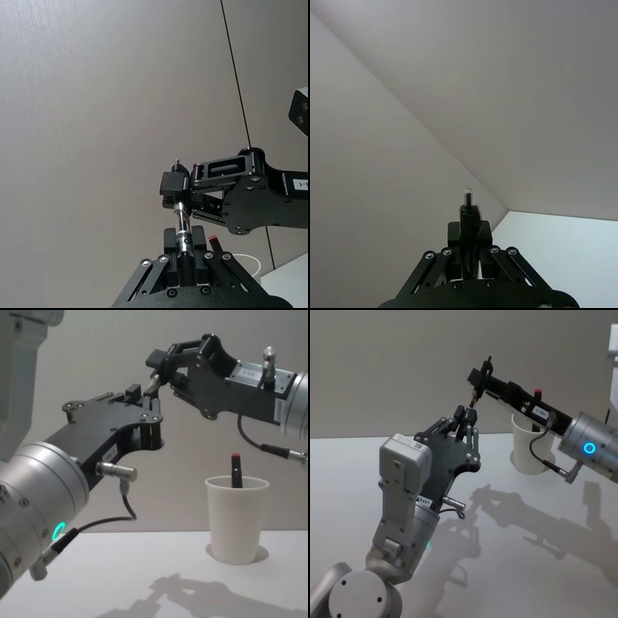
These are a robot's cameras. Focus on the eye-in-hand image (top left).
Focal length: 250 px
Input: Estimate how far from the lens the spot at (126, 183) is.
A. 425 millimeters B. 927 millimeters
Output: A
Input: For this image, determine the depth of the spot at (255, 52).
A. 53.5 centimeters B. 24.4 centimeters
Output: A
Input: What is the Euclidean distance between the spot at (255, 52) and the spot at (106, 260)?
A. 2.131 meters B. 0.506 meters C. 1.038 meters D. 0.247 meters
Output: B
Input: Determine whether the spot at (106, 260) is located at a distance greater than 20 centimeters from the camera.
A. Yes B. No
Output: A
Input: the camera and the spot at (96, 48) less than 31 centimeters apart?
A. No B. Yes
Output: A
